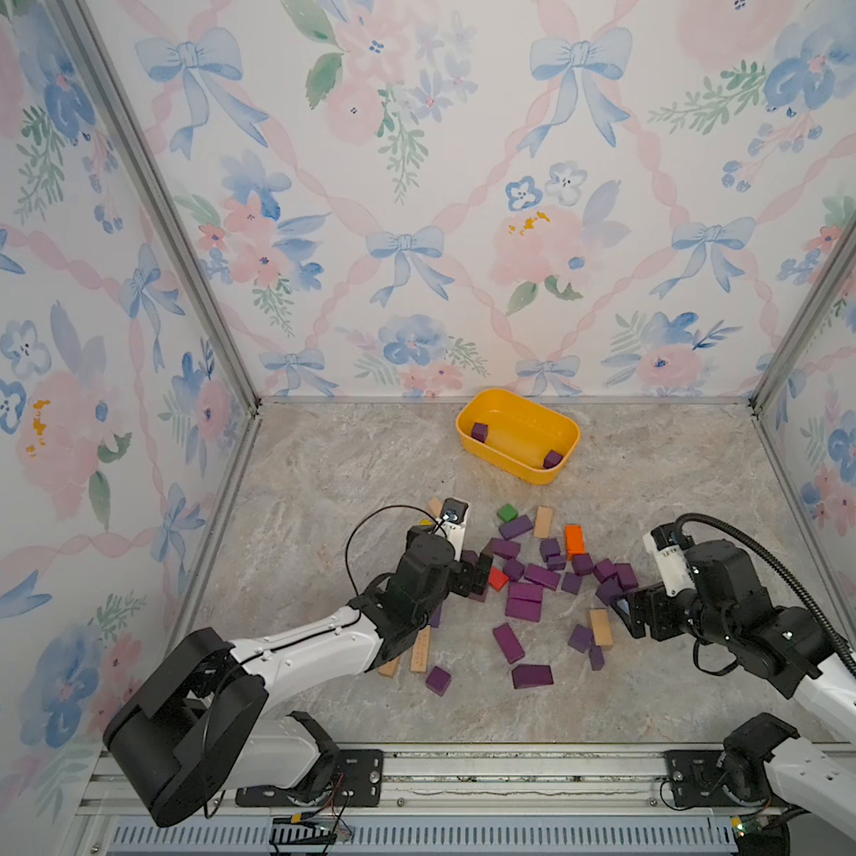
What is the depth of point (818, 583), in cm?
95.6
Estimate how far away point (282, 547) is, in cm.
99.8
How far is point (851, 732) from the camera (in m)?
0.507
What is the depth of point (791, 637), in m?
0.551
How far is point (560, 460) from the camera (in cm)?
104.7
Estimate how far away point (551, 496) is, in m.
1.072
